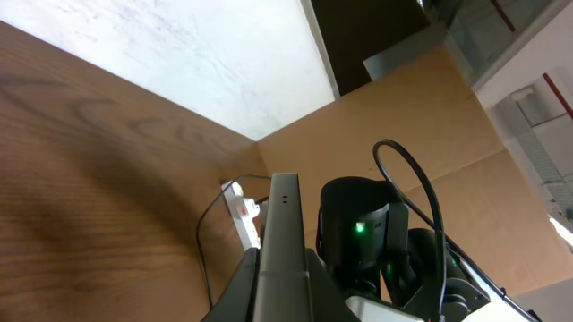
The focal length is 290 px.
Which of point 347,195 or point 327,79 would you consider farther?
point 327,79

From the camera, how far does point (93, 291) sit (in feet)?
1.052

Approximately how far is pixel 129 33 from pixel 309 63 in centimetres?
43.3

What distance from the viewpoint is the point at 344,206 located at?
0.760 feet

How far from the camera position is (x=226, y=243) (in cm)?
62.9

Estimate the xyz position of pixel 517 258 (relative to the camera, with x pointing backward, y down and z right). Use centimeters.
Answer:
(-85.9, 29.2, 68.5)

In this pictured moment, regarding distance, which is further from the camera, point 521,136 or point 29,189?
point 521,136

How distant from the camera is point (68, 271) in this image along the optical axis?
0.306m

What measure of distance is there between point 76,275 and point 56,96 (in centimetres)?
24.1

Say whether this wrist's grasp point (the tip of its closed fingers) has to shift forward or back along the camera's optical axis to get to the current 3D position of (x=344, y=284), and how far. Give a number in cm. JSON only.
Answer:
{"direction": "forward", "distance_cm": 15.6}

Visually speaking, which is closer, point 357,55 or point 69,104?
point 69,104

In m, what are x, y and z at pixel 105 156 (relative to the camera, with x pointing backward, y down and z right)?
(-0.420, -0.006, -0.267)

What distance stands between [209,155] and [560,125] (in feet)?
10.172

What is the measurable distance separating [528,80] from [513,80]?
29.1 cm

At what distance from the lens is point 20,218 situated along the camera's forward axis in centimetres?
28.7

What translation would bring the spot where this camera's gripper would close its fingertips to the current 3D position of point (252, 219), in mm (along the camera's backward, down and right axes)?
(-700, 125, -97)

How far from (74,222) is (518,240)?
3.576 feet

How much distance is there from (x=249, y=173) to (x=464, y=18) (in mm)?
2845

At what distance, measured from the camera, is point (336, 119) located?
3.516 feet

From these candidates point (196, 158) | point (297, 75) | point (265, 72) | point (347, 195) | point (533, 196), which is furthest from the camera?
point (533, 196)

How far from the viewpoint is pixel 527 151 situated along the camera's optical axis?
2.715 meters

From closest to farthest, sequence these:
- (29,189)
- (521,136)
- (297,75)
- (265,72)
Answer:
(29,189), (265,72), (297,75), (521,136)

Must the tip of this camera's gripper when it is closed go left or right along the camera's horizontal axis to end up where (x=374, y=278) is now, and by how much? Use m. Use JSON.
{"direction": "right", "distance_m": 0.077}

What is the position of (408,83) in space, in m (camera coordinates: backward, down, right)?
(-1.003, -0.269, 0.415)

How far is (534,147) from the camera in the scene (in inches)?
105.08

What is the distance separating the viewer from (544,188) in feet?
8.936

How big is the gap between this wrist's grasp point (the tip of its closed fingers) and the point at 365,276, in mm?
181
